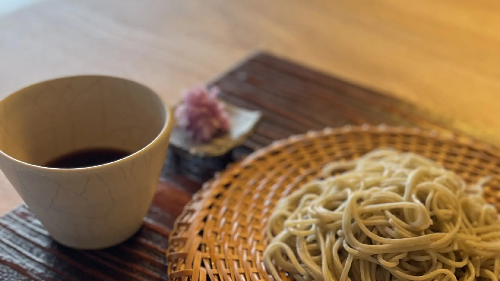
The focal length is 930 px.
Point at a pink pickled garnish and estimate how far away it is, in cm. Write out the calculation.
Location: (202, 114)
Opposite edges: (188, 89), (217, 135)
Size in the image = sqrt((217 - 188)^2 + (135 - 89)^2) = 54 px
Real size ≈ 3.2 cm
Depth = focal length * real size / size in the image = 930 * 3.2 / 54 = 55.1 cm
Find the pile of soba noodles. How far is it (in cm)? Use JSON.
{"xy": [401, 253], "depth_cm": 46.1}
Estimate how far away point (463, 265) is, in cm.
46.3
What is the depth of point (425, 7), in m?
0.778
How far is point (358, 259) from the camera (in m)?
0.461
